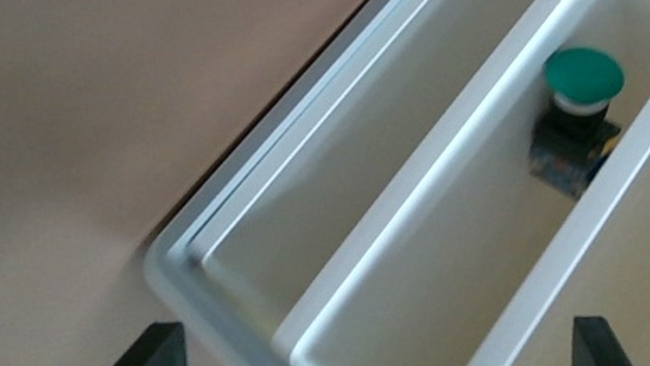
Query: The button at (579, 98), relative to the gripper: left side or right side?
Result: Right
Query: How far ahead of your fingertips is the button at (579, 98), counting only the way the gripper faces?
Result: 154 millimeters
